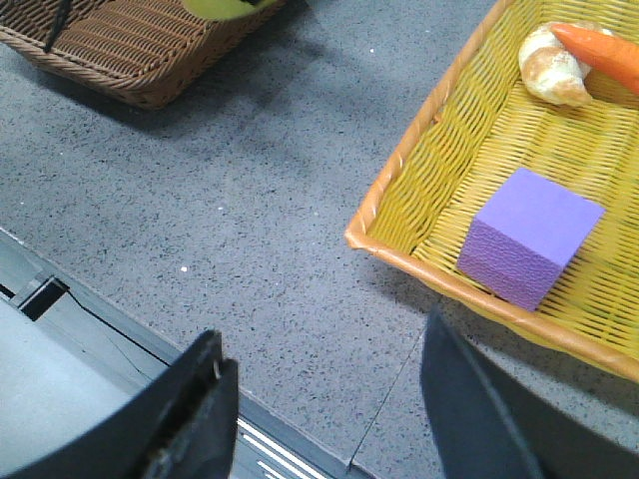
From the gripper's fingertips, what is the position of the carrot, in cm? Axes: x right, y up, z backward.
(24.4, 17.5, -29.5)
